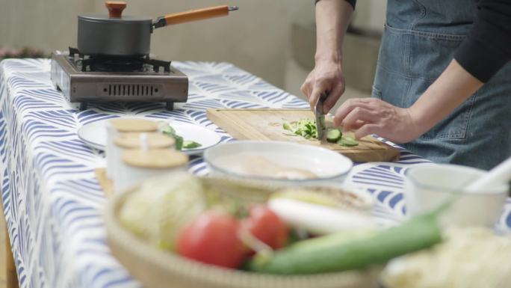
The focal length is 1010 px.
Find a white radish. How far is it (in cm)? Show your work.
Position in the image: (319, 216)
Opposite edges: (268, 206), (376, 227)
Apparent size = √((376 − 268)² + (227 − 206)²) = 110 px
Actual size ≈ 14.0 cm
Depth = focal length × actual size / apparent size = 1010 × 14.0 / 110 = 128.5 cm
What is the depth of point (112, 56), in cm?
228.1
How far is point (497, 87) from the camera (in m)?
2.220
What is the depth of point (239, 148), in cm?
170.4
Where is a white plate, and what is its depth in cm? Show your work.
Position in the image: (279, 155)
Opposite edges: (204, 155), (352, 164)
Apparent size = √((352 − 204)² + (164 − 155)²) = 148 px
Actual size ≈ 25.1 cm
Depth = focal length × actual size / apparent size = 1010 × 25.1 / 148 = 171.3 cm
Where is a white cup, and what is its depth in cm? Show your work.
Position in the image: (452, 187)
Opposite edges: (405, 182), (503, 207)
Apparent size = √((503 − 405)² + (207 − 182)²) = 101 px
Actual size ≈ 14.6 cm
Depth = focal length × actual size / apparent size = 1010 × 14.6 / 101 = 146.0 cm
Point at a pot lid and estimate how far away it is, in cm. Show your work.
Position in the image: (115, 19)
Opposite edges: (78, 18), (152, 20)
Apparent size = √((152 − 78)² + (20 − 18)²) = 74 px
Actual size ≈ 16.2 cm
Depth = focal length × actual size / apparent size = 1010 × 16.2 / 74 = 221.1 cm
